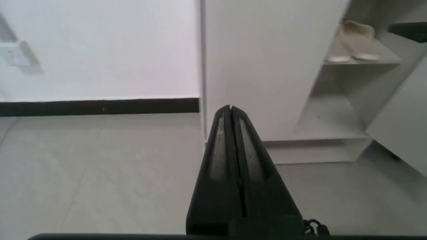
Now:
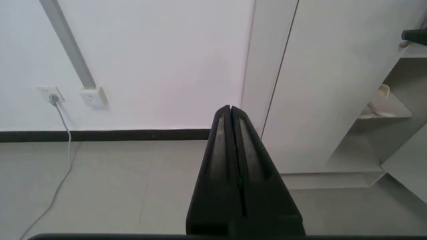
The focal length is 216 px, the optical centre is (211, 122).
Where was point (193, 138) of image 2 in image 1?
[149, 111]
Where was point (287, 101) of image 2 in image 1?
[220, 16]
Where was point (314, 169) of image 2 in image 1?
[282, 133]
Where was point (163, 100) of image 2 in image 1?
[103, 59]
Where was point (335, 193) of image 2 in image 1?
[313, 169]
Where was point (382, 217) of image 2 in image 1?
[370, 194]
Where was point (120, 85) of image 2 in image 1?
[47, 39]
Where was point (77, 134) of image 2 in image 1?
[10, 106]
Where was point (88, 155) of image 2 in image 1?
[23, 131]
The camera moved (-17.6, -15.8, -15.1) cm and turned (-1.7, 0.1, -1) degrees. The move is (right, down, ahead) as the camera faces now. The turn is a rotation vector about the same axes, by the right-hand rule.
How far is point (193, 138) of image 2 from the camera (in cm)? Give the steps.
In image 1: (149, 111)
Lens distortion: small
Corrected for the turn = (149, 111) rotated by (1.7, -0.1, 1) degrees = (149, 103)
Parallax in x = 149 - 193 = -44 px
Pixels from centre = 149 - 211 = -62 px
Depth = (focal length * move right - pixels from centre * move ahead) / parallax = (216 * (-17.6) - (-62) * (-15.1)) / (-44) = (-3801.6 - 936.2) / (-44) = -4737.8 / (-44) = 107.7 cm
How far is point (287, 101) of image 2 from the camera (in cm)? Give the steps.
In image 1: (220, 16)
Lens distortion: small
Corrected for the turn = (220, 16) rotated by (1.7, -0.1, 1) degrees = (222, 8)
Parallax in y = 8 - 101 = -93 px
Pixels from centre = 8 - 122 = -114 px
Depth = (focal length * move down - pixels from centre * move ahead) / parallax = (216 * (-15.8) - (-114) * (-15.1)) / (-93) = (-3412.8 - 1721.4) / (-93) = -5134.2 / (-93) = 55.2 cm
